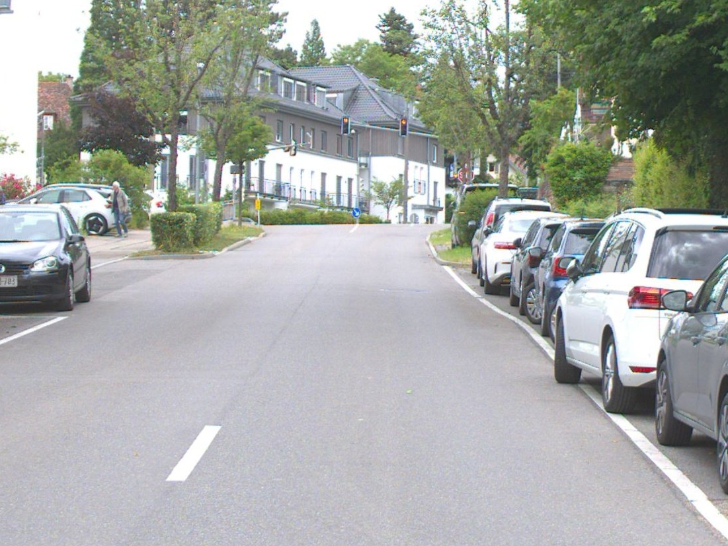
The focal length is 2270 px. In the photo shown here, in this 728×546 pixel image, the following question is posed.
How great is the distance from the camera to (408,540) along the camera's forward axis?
1151 centimetres

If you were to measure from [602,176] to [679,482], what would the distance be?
196ft

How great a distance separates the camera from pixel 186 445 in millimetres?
15148

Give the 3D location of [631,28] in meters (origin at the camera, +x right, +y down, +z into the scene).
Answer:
(3.50, -3.18, 29.52)

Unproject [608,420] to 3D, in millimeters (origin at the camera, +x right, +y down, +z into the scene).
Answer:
(1914, 1148, 17684)

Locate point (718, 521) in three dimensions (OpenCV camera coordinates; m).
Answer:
(1.95, 1.36, 12.39)

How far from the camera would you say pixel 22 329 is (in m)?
27.3

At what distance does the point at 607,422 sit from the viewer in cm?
1744

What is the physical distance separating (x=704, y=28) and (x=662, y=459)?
16125 millimetres

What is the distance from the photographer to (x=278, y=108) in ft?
229

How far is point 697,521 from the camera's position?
40.9 feet

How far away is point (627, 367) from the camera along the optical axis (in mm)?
18268

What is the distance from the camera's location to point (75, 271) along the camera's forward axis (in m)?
30.8

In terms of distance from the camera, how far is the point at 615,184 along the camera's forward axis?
73593 millimetres
